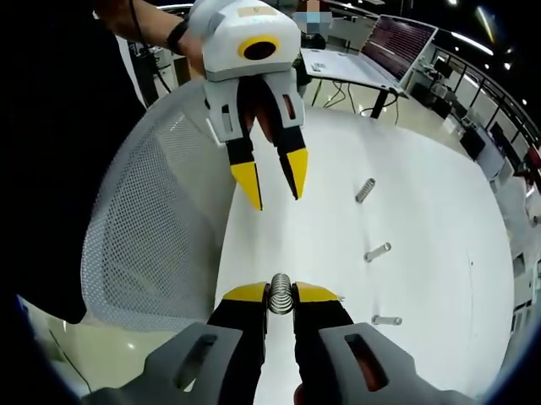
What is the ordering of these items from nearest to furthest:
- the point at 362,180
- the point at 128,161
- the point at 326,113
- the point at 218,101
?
1. the point at 218,101
2. the point at 128,161
3. the point at 362,180
4. the point at 326,113

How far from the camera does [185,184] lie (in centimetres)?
28.2

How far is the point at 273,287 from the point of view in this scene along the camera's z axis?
11.7 cm

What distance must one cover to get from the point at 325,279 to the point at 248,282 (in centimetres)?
10.9

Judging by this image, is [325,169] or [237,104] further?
[325,169]

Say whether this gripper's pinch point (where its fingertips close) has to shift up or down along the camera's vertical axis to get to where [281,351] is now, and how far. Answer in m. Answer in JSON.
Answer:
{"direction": "down", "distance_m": 0.132}

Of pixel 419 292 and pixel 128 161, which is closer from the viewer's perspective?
pixel 128 161

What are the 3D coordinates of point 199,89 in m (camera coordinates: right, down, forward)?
(-0.151, -0.229, 0.273)

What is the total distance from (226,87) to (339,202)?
25.2 cm

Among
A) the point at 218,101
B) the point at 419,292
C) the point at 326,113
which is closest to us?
the point at 218,101

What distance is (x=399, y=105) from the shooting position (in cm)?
231.7

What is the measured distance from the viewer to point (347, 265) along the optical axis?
245 millimetres

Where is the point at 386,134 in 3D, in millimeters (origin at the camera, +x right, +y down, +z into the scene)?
(329, -215, 433)

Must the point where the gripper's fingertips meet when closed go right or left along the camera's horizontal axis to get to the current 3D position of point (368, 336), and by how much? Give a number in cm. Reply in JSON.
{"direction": "right", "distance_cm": 3.0}

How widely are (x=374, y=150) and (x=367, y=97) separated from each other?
2.715 meters

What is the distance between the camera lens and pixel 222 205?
13.87 inches

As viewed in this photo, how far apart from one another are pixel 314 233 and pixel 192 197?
0.712ft

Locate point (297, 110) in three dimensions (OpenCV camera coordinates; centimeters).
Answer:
(1.9, -8.8, 14.7)

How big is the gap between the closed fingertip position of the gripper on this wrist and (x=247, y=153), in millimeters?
113

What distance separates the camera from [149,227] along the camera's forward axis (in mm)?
188

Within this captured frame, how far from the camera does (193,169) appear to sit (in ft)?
1.001

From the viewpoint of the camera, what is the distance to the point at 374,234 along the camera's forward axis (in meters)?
0.272

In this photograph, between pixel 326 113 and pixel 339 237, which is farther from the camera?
pixel 326 113

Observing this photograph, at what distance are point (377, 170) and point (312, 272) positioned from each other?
0.269 metres

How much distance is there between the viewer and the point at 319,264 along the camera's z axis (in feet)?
0.806

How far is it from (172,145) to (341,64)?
49.7 centimetres

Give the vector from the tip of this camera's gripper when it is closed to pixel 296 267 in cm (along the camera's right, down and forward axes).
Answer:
(2.4, 2.5, 11.8)
